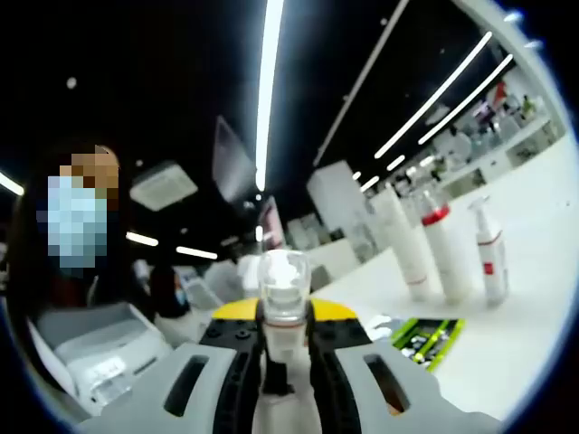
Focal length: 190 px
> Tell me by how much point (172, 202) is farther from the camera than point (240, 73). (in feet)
about 4.2 feet
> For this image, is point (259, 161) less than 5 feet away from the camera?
no
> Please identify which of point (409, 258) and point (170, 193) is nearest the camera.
point (409, 258)
